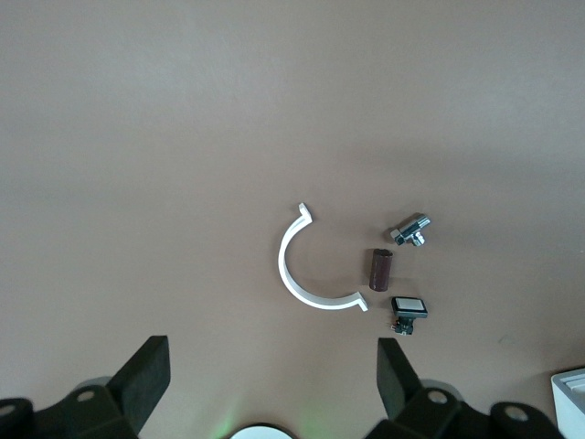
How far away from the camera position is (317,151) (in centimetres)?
51.5

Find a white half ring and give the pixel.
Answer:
(284, 271)

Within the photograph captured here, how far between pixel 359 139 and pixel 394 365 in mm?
421

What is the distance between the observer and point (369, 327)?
0.600 meters

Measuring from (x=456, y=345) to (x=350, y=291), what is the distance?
21.1 centimetres

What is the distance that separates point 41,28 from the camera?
48.4 centimetres

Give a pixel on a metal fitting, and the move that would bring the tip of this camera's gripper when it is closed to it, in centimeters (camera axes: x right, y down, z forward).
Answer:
(411, 230), offset (18.3, -5.2, 36.1)

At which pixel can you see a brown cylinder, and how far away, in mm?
(379, 268), 543 mm

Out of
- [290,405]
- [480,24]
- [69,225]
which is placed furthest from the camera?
[290,405]

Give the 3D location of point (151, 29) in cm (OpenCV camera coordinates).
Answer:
(-19.6, -26.3, 47.7)

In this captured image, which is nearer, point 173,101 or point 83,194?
point 173,101

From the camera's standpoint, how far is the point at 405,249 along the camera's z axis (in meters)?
0.554

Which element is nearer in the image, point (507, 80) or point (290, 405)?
point (507, 80)

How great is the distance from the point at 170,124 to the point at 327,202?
0.258 meters

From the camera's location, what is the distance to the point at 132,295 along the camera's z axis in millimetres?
605

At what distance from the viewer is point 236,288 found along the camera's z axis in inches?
23.25

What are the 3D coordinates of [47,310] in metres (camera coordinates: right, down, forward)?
(-0.439, 0.155, 0.623)

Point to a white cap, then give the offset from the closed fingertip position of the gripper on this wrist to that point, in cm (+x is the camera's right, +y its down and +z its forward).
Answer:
(407, 309), offset (18.5, 7.2, 38.9)

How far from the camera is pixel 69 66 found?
49.6cm

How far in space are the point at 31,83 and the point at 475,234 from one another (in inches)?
27.28

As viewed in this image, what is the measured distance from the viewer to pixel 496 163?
0.506m
